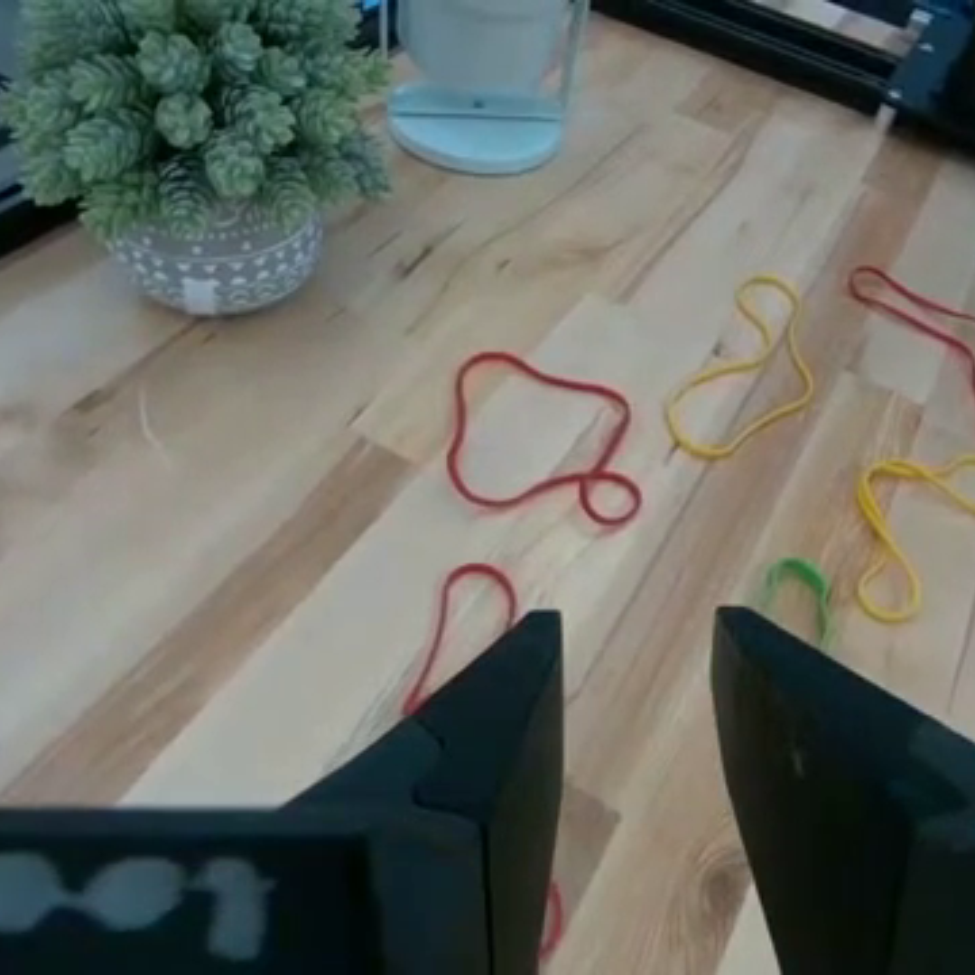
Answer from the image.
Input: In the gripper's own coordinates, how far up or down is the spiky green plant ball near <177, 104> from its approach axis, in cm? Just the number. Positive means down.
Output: -8
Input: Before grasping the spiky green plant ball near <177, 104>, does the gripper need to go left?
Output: yes
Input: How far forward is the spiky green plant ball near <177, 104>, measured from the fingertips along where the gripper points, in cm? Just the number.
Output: 23
